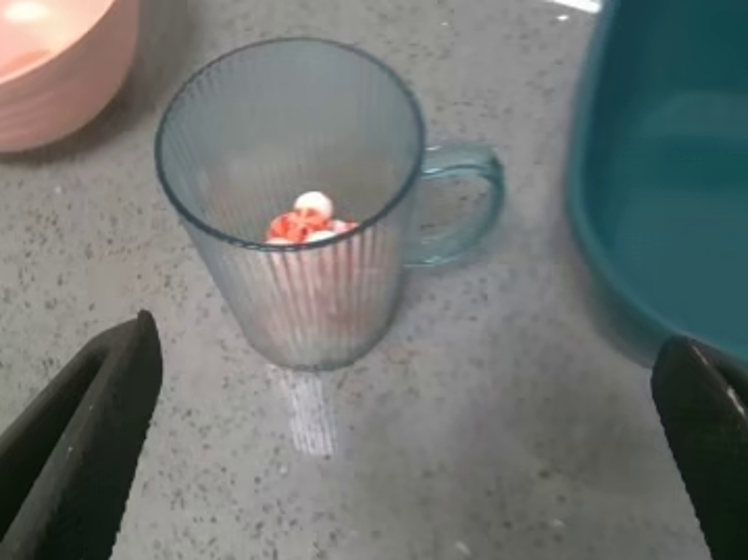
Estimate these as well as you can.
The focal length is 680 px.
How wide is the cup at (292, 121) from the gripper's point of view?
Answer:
Roughly 3.8 inches.
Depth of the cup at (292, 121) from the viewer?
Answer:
9.8 inches from the camera.
